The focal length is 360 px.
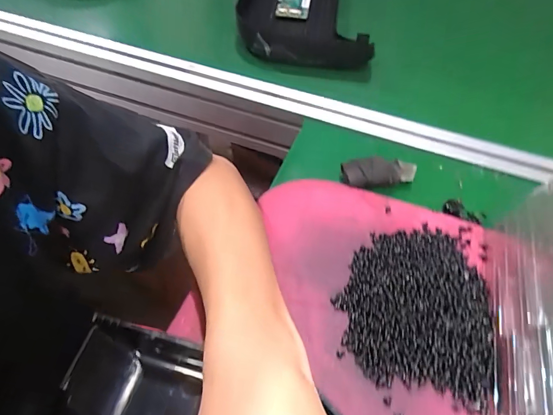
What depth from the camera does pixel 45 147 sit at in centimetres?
23.2

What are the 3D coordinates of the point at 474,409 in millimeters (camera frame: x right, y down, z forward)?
(131, 133, 240)

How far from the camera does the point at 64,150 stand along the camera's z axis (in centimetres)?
23.9

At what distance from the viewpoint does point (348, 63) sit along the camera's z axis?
472 mm

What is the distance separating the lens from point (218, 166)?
340 mm

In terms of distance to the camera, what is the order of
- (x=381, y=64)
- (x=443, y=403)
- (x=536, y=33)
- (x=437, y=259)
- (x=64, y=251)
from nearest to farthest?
(x=443, y=403) < (x=437, y=259) < (x=64, y=251) < (x=536, y=33) < (x=381, y=64)

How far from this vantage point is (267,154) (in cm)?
49.3

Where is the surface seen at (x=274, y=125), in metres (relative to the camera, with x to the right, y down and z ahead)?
(-0.002, -0.104, 0.463)

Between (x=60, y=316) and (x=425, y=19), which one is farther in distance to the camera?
(x=425, y=19)

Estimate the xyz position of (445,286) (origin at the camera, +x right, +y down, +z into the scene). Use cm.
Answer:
(12.6, 5.9, 27.2)

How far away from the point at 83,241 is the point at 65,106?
0.360ft

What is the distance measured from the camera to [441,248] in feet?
0.988

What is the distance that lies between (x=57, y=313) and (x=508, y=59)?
1160mm

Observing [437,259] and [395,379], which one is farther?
[437,259]

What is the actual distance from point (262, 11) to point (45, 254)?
457mm

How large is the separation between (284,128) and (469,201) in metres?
0.226

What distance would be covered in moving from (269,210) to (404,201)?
0.128m

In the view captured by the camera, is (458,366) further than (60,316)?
No

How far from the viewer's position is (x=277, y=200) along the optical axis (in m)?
0.340

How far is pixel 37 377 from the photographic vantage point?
1.026ft

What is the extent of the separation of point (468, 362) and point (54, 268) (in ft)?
1.117

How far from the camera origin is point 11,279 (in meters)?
0.308

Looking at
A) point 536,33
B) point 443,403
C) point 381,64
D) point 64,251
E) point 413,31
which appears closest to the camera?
point 443,403
